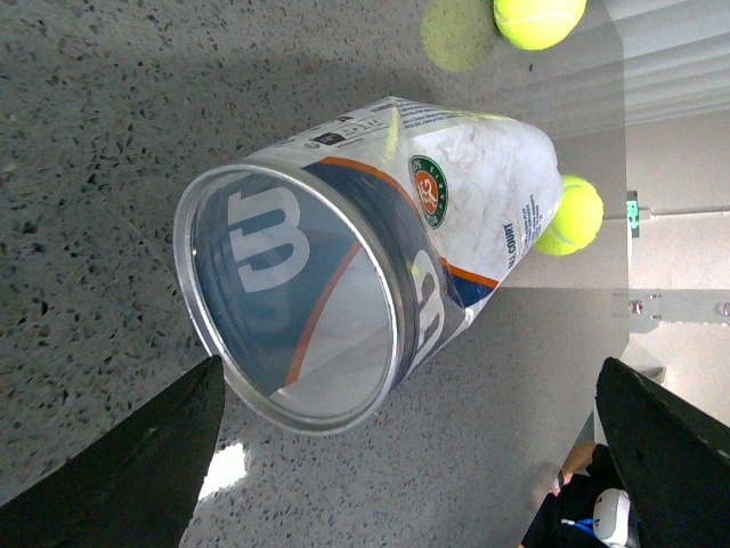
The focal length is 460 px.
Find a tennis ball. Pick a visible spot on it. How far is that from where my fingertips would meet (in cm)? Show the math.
Where the fingertips would meet: at (404, 376), depth ≈ 10.2 cm
Tennis ball: at (533, 23), depth ≈ 32.8 cm
Ahead = object depth - fingertip depth = 32.8 - 10.2 = 22.6 cm
Right of the fingertips ≈ 11.4 cm
Down from the fingertips ≈ -20.8 cm
Distance = √(ahead² + right² + down²) = √(22.6² + 11.4² + (-20.8)²) = 32.8 cm
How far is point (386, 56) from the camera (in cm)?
23.2
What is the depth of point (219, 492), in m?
0.15
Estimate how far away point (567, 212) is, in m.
0.36
